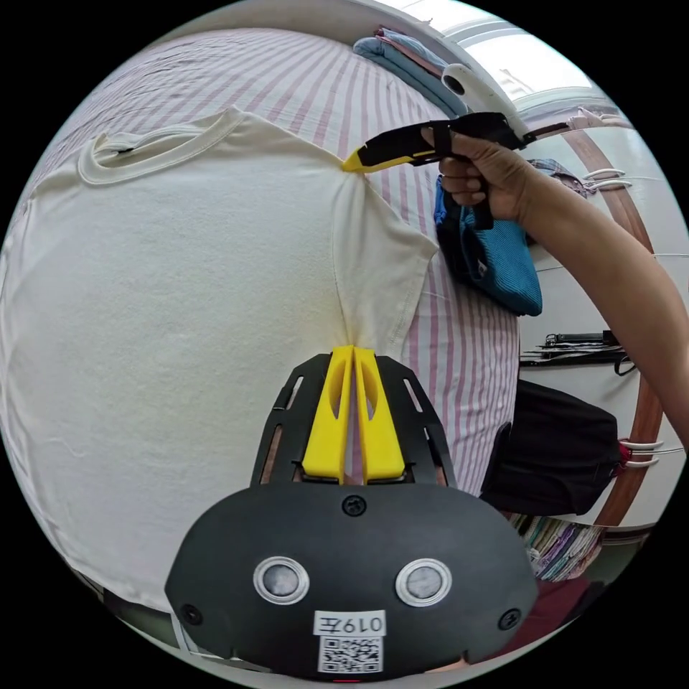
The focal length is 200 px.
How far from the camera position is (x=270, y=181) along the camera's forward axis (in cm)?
15.8

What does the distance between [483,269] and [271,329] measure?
0.302 meters

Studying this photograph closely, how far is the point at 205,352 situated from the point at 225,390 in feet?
0.113

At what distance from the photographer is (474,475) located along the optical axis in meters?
0.359

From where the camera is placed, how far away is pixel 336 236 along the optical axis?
0.193 m

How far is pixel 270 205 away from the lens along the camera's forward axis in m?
0.160

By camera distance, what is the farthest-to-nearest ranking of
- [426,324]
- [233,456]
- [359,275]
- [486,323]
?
1. [486,323]
2. [426,324]
3. [359,275]
4. [233,456]

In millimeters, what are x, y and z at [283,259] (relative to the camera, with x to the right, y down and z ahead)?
(-58, -80, 167)

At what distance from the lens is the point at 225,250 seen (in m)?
0.142

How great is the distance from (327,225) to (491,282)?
0.258 metres

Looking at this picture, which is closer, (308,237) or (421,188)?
(308,237)

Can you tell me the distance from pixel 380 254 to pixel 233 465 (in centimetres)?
26.4

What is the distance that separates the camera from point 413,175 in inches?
11.07

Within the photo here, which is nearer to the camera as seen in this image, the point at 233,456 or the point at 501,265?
the point at 233,456

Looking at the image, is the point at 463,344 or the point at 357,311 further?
the point at 463,344

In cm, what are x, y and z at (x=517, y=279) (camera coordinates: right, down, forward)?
(34.5, -14.0, 31.0)

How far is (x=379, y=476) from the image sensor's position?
0.061m

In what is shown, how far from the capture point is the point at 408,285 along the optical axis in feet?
0.780

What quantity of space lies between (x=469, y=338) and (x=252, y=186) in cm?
37.8

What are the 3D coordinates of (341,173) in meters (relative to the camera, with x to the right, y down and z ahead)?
(-0.007, -0.215, 0.193)

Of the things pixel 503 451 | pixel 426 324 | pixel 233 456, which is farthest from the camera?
pixel 503 451

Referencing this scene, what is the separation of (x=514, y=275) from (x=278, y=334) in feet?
1.421

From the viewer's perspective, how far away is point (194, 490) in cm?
12.0
